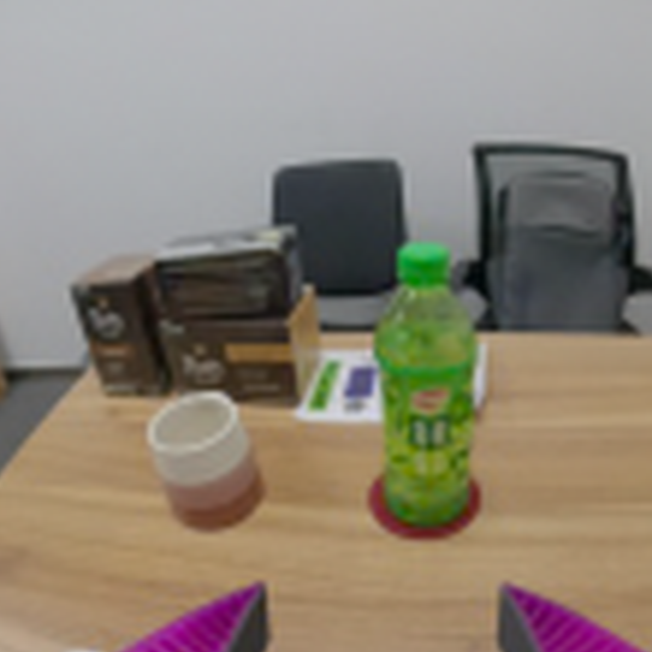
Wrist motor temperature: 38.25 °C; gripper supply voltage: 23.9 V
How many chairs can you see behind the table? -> There are two chairs behind the table.
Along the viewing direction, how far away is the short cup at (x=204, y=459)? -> Approximately 36.3 cm.
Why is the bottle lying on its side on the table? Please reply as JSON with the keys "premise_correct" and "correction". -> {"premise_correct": false, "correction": "The bottle is standing upright, not lying on its side."}
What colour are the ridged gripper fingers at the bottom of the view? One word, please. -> Magenta
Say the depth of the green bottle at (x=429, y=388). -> Approximately 30.7 cm.
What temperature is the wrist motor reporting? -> 38.25 °C
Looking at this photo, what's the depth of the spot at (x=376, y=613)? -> Approximately 30.1 cm.
